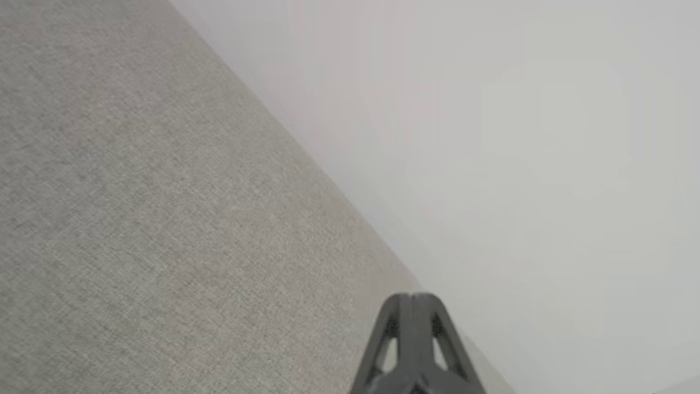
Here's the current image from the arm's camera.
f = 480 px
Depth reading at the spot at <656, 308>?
Around 65.1 centimeters
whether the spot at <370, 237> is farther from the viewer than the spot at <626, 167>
Nope
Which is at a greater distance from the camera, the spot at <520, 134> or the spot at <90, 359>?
The spot at <520, 134>
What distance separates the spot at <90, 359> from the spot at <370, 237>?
Around 29.0 centimeters
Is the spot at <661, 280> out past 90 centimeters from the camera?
Nope
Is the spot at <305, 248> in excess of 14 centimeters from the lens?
Yep
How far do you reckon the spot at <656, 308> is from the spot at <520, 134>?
Around 35.3 centimeters
